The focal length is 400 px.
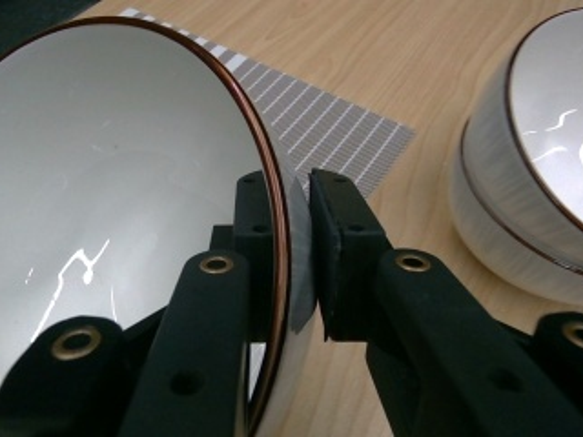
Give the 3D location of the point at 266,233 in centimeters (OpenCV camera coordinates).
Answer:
(-0.5, 0.3, 8.0)

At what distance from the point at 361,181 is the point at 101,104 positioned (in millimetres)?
172

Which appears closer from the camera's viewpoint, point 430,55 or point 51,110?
point 51,110

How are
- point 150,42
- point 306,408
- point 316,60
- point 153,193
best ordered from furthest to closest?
point 316,60 > point 306,408 > point 153,193 > point 150,42

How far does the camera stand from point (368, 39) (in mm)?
349

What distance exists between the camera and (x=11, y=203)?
148mm

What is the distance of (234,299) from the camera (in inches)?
2.55

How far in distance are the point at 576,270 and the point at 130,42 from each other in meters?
0.185

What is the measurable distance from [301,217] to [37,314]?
13.1cm

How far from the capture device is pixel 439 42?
13.62 inches

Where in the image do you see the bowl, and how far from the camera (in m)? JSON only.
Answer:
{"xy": [81, 199], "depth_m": 0.158}

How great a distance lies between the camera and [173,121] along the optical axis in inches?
5.41

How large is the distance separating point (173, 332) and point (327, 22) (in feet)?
1.201

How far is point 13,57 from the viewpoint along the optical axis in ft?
0.386

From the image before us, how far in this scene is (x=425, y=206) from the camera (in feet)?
0.833

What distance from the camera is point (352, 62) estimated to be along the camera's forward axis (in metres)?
0.331

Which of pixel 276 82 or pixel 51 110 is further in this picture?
pixel 276 82

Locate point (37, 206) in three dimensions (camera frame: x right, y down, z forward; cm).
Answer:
(-10.3, -0.5, 15.4)
